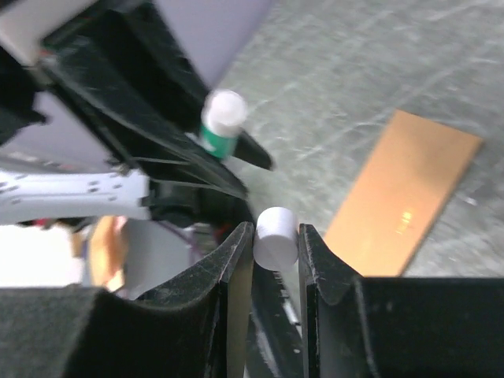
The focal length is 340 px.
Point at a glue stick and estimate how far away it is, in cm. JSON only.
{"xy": [224, 112], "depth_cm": 16.3}
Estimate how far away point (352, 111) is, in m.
0.462
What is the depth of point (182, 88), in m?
0.204
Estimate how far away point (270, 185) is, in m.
0.540
